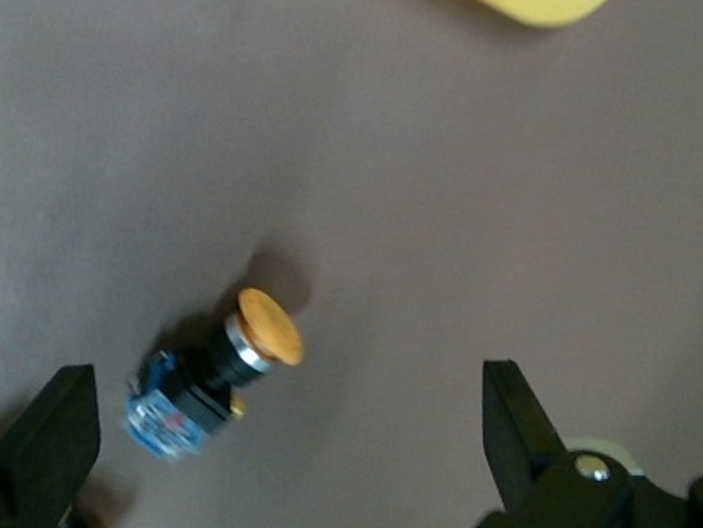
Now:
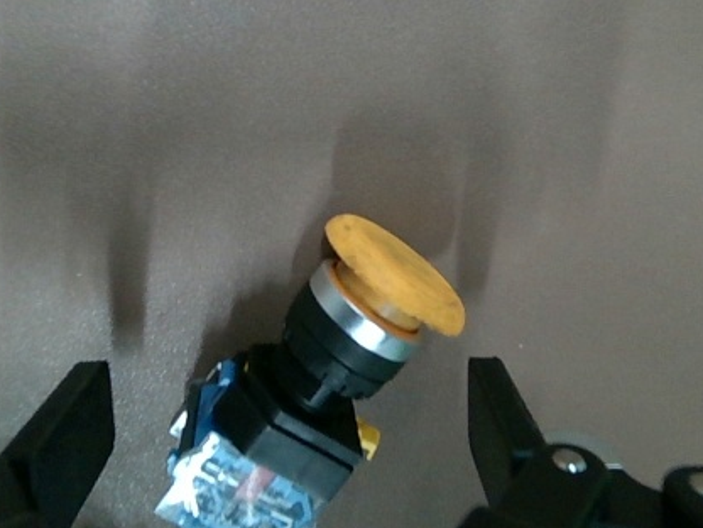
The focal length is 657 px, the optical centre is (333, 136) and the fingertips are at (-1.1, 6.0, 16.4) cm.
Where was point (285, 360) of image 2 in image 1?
[203, 361]
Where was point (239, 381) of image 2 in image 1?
[176, 367]
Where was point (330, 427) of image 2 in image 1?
[218, 398]
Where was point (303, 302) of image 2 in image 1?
[218, 332]
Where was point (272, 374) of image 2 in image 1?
[195, 366]
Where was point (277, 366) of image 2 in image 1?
[199, 363]
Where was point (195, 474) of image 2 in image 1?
[142, 409]
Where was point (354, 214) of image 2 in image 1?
[256, 288]
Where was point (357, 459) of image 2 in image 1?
[228, 415]
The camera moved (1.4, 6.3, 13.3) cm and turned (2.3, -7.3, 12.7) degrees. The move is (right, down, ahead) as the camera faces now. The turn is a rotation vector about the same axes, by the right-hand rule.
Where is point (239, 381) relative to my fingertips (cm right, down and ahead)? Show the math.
In image 1: (176, 367)
Lens distortion: small
With the camera's turn undone = (176, 367) rotated by (-2.3, 7.3, -12.7) degrees = (317, 412)
Shift in x = 317 − 239 = 78 px
Pixels from centre = 317 − 333 = -16 px
Depth = (focal length × move right − pixels from centre × move ahead) ÷ shift = (657 × 1.4 − (-16) × 13.3) ÷ 78 = (919.8 − (-212.8)) ÷ 78 = 1132.6 ÷ 78 = 14.5 cm
Right of the camera = (x − centre x) × depth ÷ focal length = (239 − 333) × 14.5 ÷ 657 = -2.1 cm
Down from the camera = (y − centre y) × depth ÷ focal length = (381 − 136) × 14.5 ÷ 657 = 5.4 cm
Offset = (right, down, depth) − fingertips = (-2.1, 5.4, 14.5) − (-1.1, 6.0, 16.4) = (-1.0, -0.6, -1.9) cm
Between the fingers? yes
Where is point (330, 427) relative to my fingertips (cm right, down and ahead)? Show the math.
In image 1: (218, 398)
Lens distortion: small
With the camera's turn undone = (218, 398) rotated by (-2.3, 7.3, -12.7) degrees = (364, 436)
Shift in x = 364 − 330 = 34 px
Pixels from centre = 364 − 333 = 31 px
Depth = (focal length × move right − pixels from centre × move ahead) ÷ shift = (657 × 1.4 − 31 × 13.3) ÷ 34 = (919.8 − 412.3) ÷ 34 = 507.5 ÷ 34 = 14.9 cm
Right of the camera = (x − centre x) × depth ÷ focal length = (330 − 333) × 14.9 ÷ 657 = -0.1 cm
Down from the camera = (y − centre y) × depth ÷ focal length = (427 − 136) × 14.9 ÷ 657 = 6.6 cm
Offset = (right, down, depth) − fingertips = (-0.1, 6.6, 14.9) − (-1.1, 6.0, 16.4) = (1.0, 0.6, -1.5) cm
Between the fingers? yes
